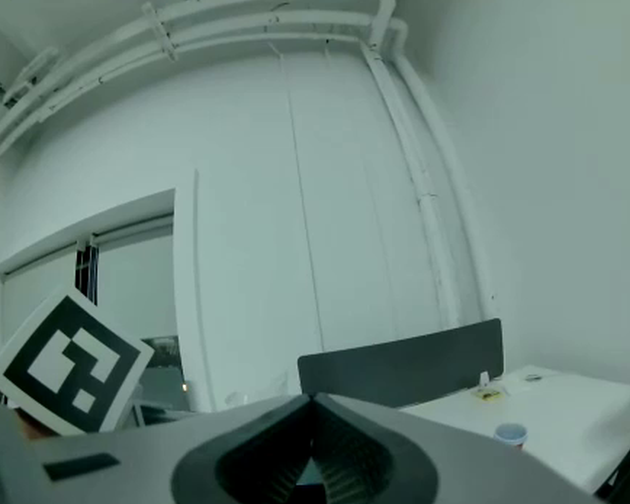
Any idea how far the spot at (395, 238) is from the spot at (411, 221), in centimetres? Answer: Close to 12.2 centimetres.
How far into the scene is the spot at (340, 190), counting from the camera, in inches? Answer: Around 38.0 inches.
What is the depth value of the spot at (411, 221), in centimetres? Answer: It's roughly 94.2 centimetres from the lens.
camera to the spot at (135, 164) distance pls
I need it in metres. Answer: Depth: 0.996 metres.
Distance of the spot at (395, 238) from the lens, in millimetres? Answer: Its depth is about 913 millimetres.
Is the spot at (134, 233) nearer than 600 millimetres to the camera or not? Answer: No
